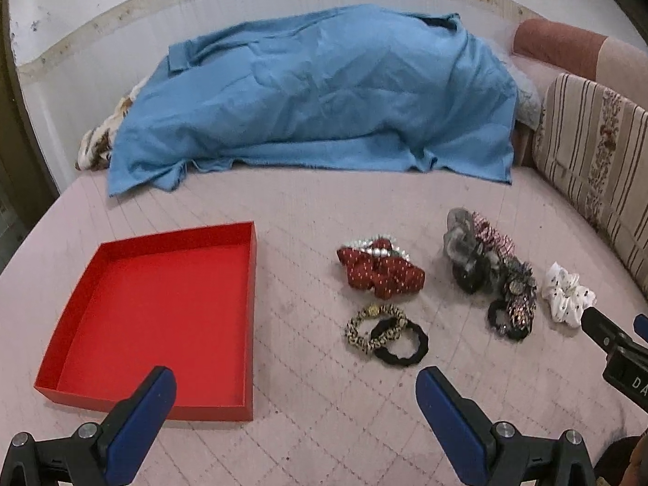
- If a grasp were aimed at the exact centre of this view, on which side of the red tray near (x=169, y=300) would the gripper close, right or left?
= right
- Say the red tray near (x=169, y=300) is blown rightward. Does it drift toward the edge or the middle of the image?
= the middle
